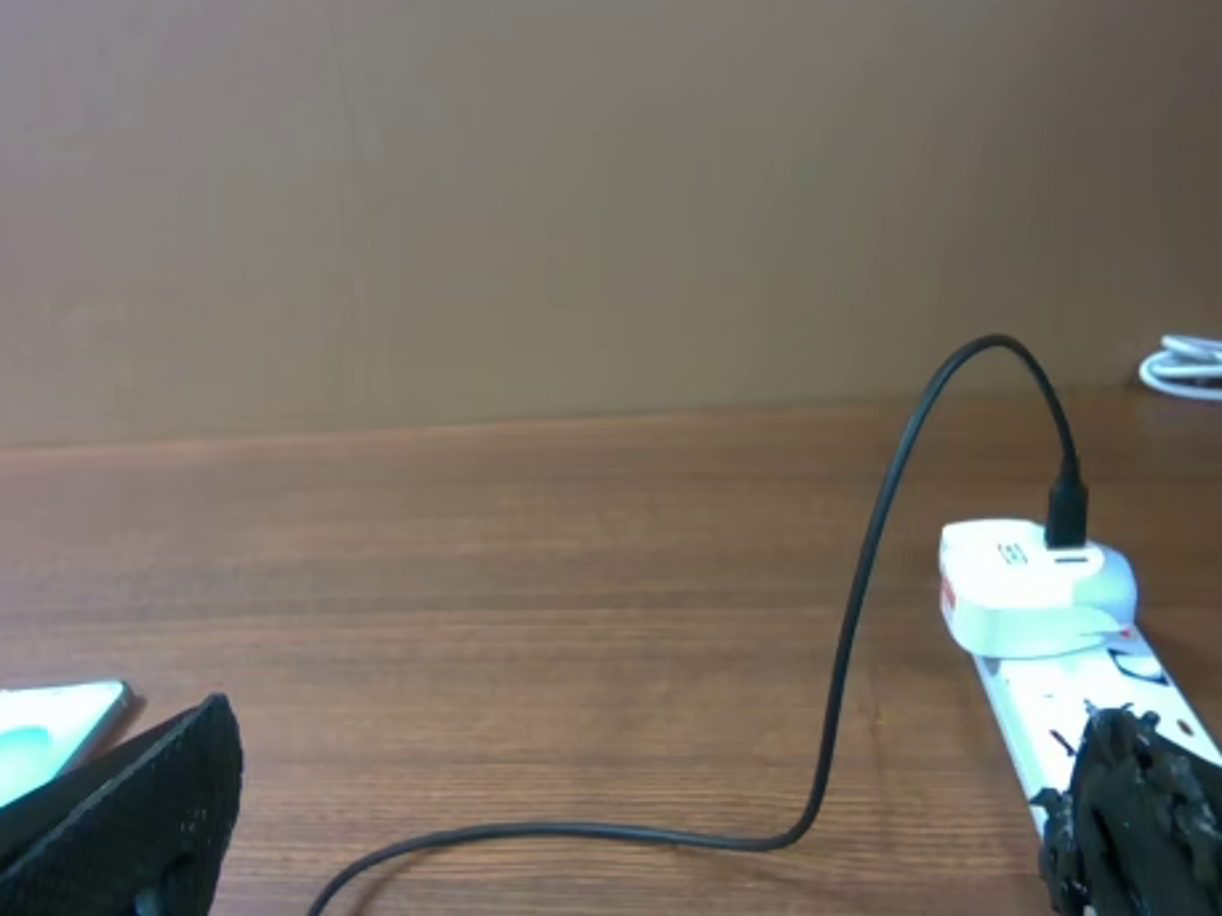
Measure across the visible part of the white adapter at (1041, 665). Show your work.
Actual size ~ 6.1 cm
Edge pixels: (986, 691), (1132, 625)
Apparent size = sqrt((1132 - 986)**2 + (691 - 625)**2) = 160 px
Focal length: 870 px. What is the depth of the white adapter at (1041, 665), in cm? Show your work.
Depth = focal length * actual size / apparent size = 870 * 6.1 / 160 = 33.2 cm
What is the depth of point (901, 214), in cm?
57.1
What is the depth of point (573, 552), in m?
0.46
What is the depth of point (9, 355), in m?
0.64
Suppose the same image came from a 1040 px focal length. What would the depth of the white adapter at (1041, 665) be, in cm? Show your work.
Depth = focal length * actual size / apparent size = 1040 * 6.1 / 160 = 39.6 cm
